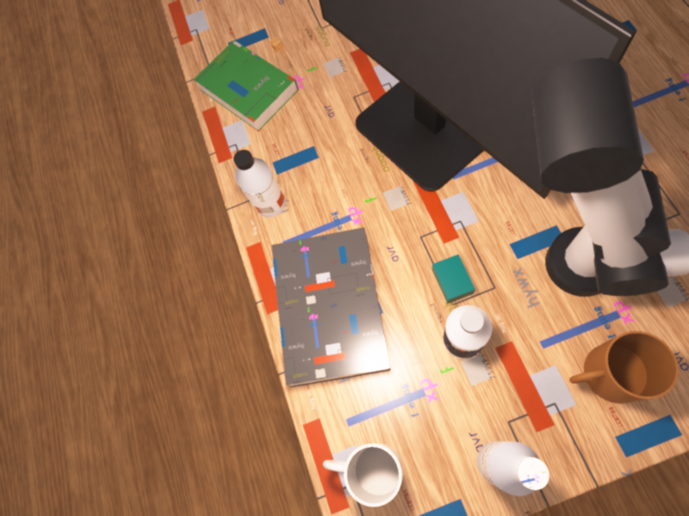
Of the monitor seen at (468,76) and the bottle seen at (258,184), the lower depth value goes to the monitor.
The photo places the mug seen at (371,473) at a depth of 0.736 metres.
Pixel (400,395) is at a depth of 0.773 metres.
The distance between the camera and pixel (228,71) comes out to 0.999 metres.
Checking pixel (344,336) against pixel (195,371), the one with less depth is pixel (344,336).
Along the camera's viewing axis, pixel (617,376) is 0.736 metres out.
The scene depth at pixel (194,122) is 1.984 metres.
